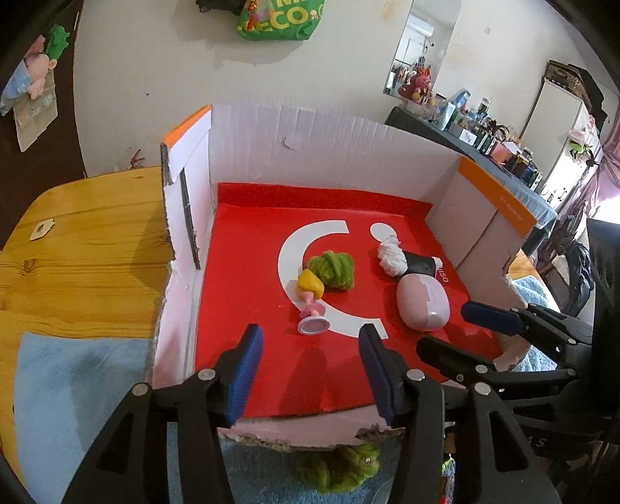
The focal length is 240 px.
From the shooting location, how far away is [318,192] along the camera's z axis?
23.9 cm

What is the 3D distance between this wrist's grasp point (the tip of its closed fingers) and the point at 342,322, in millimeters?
46

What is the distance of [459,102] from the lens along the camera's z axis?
95.5 cm

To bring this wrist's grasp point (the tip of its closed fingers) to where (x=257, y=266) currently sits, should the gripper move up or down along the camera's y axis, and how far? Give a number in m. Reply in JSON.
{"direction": "up", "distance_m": 0.037}

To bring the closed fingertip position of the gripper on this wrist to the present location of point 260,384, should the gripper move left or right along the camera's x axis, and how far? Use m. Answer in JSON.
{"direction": "left", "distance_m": 0.030}

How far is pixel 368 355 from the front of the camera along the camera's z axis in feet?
0.32

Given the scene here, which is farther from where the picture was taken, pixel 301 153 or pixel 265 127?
pixel 301 153

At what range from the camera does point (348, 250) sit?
225mm

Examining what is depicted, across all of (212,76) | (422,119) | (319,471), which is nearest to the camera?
(319,471)

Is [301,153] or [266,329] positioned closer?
[266,329]

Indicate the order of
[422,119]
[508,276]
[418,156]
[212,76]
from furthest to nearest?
[422,119] → [212,76] → [418,156] → [508,276]

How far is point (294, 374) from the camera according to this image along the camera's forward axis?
0.451 ft

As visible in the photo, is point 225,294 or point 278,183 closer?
point 225,294

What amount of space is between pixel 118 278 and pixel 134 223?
7.6 cm

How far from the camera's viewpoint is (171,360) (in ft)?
0.33

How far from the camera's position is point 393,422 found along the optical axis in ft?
0.20

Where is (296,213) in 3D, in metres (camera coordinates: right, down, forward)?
(-0.015, -0.058, 0.244)

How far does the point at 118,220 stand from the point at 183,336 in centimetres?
18.7

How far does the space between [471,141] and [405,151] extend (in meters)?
1.21

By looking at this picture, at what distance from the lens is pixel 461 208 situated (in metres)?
0.23

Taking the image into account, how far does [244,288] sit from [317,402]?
9.7 centimetres

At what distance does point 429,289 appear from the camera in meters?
0.17

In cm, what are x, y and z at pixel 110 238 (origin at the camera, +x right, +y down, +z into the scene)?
(-21.1, -3.3, 18.3)

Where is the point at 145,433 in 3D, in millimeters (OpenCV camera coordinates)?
(-48, 48, 44)

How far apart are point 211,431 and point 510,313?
197 mm

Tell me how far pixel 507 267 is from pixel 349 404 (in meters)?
0.20

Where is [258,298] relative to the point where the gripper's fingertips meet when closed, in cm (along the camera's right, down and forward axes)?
(-3.8, -1.3, 4.1)
